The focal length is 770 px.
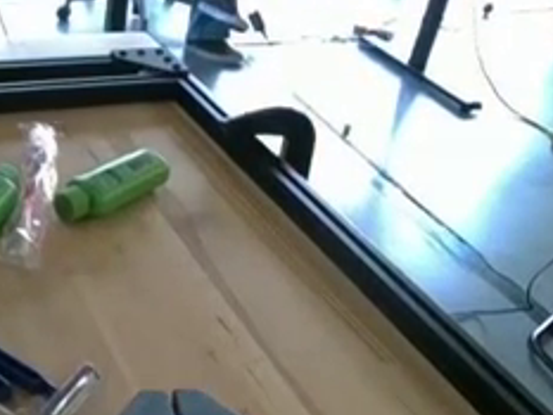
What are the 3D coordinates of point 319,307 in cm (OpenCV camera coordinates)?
(2.6, 6.5, 51.1)

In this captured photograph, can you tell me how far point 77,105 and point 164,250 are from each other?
0.236 metres

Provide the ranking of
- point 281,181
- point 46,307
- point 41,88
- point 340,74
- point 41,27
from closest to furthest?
point 46,307 → point 281,181 → point 41,88 → point 41,27 → point 340,74

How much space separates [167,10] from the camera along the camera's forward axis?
3504 millimetres

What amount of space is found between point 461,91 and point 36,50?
2900mm

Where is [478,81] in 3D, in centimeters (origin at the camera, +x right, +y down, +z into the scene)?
(83.0, -52.7, 360.9)

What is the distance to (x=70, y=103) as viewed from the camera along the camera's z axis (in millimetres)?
695

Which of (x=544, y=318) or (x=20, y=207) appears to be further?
(x=544, y=318)

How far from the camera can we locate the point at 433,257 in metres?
2.308

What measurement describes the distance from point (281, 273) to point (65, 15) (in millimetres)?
3090

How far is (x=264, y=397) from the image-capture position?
0.427 metres

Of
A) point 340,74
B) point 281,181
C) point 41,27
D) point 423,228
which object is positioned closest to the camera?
point 281,181

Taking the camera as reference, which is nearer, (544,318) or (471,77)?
(544,318)

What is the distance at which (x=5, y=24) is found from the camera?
3.200m

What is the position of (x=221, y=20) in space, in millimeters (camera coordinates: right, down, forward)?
(-238, -766, 3260)

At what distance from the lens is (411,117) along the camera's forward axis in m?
3.183

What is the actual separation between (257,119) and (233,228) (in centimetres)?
13.4

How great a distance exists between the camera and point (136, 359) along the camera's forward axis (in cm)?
42.9

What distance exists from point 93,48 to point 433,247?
5.592 feet

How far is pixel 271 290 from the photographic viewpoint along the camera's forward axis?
20.30 inches

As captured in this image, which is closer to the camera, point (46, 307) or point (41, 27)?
point (46, 307)

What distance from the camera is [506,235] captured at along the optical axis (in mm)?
2501

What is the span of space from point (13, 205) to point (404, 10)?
12.761ft
